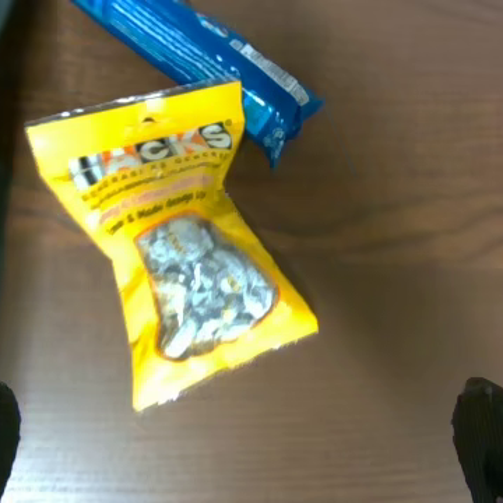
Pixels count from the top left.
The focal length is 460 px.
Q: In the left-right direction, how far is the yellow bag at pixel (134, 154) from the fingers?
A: Estimate: 5.2cm to the left.
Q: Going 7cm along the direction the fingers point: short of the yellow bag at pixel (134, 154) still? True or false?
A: true
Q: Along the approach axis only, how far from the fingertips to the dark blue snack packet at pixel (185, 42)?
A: 20.2cm more.
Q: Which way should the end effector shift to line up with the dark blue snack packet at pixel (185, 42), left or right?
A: Left, that's it.
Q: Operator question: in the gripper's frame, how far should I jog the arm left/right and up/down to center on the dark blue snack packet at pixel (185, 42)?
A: Go 2.7cm to the left and 7.2cm up.
